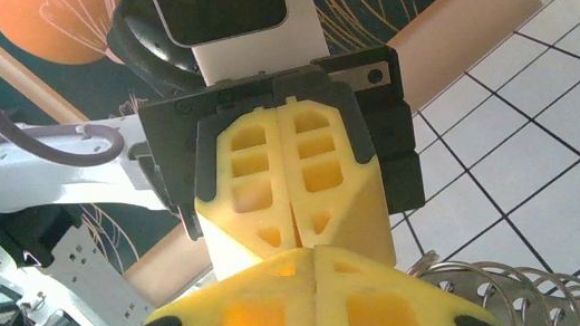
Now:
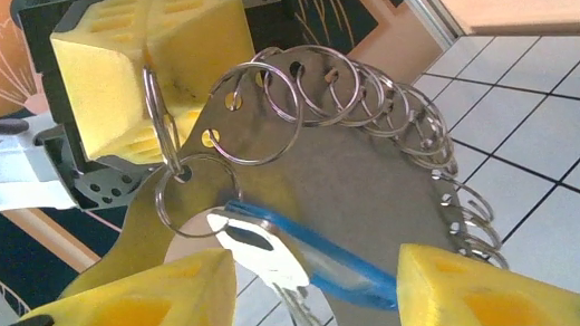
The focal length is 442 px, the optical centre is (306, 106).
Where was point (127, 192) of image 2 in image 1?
hidden
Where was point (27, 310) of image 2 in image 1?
[120, 231]
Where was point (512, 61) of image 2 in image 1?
out of view
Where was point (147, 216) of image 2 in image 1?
moved
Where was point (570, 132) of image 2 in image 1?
out of view
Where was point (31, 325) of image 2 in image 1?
on the gripper
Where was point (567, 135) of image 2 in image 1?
out of view
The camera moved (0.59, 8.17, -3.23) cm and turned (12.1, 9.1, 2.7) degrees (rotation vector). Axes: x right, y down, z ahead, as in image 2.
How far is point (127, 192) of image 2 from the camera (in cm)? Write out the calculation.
Same point in image 1: hidden, so can't triangulate
Depth ≈ 27.0 cm
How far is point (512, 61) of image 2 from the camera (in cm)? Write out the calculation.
Same point in image 1: out of view, so can't triangulate
Depth ≈ 61.8 cm
